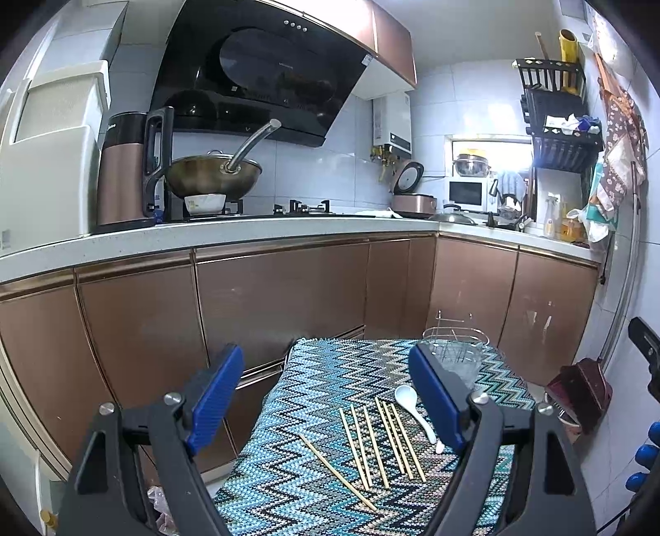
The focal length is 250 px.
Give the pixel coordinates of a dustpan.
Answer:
(582,392)

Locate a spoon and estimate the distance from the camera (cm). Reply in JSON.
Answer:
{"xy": [413, 408], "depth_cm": 43.2}

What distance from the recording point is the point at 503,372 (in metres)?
0.509

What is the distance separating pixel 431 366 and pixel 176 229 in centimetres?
48.6

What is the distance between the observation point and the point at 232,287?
1.775 feet

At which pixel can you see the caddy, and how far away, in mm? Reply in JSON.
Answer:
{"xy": [456, 353], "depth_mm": 446}

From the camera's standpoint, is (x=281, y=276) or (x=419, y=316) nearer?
(x=281, y=276)

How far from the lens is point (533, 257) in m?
0.880

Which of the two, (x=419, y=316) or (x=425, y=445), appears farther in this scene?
(x=419, y=316)

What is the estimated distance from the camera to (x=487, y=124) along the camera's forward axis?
130.6 cm

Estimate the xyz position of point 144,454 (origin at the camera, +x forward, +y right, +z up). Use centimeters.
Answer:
(40.8, -47.8, -46.3)

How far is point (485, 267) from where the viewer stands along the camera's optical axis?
1.076m

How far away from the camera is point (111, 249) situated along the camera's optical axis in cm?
33.7

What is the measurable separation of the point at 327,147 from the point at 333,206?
0.361 meters

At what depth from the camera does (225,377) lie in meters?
0.104

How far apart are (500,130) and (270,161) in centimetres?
158.7

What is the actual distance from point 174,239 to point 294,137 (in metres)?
0.945

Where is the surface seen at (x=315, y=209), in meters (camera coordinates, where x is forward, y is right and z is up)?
(1.022, -0.045, 0.285)

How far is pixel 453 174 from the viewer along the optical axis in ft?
5.259

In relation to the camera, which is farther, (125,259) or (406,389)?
(406,389)
